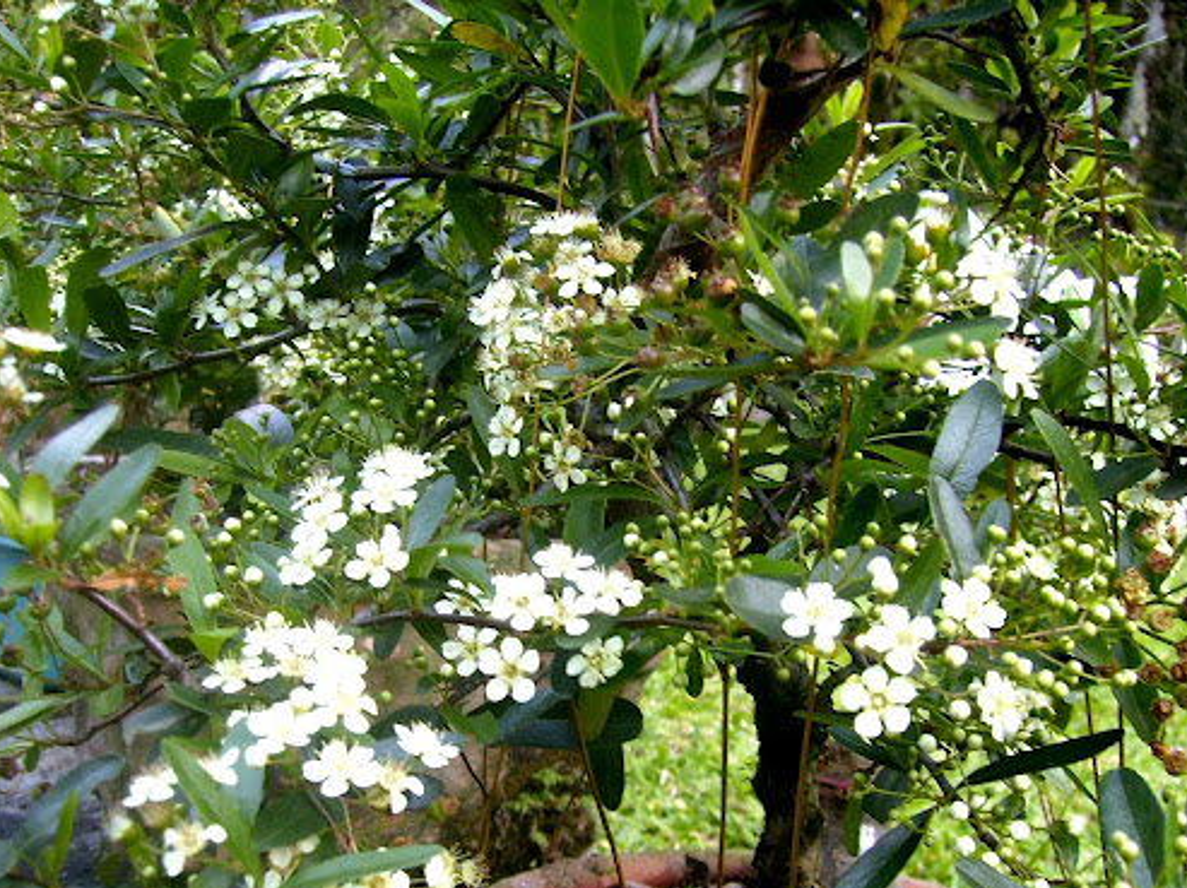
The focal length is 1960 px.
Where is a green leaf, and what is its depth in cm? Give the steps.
Pixel: (193, 564)
Edges: (181, 484), (208, 655)
Size in pixels = √((208 - 181)² + (655 - 484)²) = 173 px
True size ≈ 2.9 cm
Depth = focal length · true size / size in pixels = 1960 · 2.9 / 173 = 32.9 cm
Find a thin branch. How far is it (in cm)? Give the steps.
Pixel: (201, 359)
Edges: (85, 383), (306, 330)
Size in pixels = √((306 - 85)² + (383 - 330)²) = 227 px
True size ≈ 4.8 cm
Depth = focal length · true size / size in pixels = 1960 · 4.8 / 227 = 41.4 cm
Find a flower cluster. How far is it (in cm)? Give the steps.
Pixel: (547, 333)
Edges: (516, 456), (574, 212)
Size in pixels = √((574 - 516)² + (456 - 212)²) = 251 px
True size ≈ 4.7 cm
Depth = focal length · true size / size in pixels = 1960 · 4.7 / 251 = 36.7 cm
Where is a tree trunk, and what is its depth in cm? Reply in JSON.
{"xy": [783, 790], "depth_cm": 45.5}
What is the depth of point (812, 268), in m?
0.319
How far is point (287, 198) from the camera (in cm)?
40.4
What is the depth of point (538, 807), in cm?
63.1
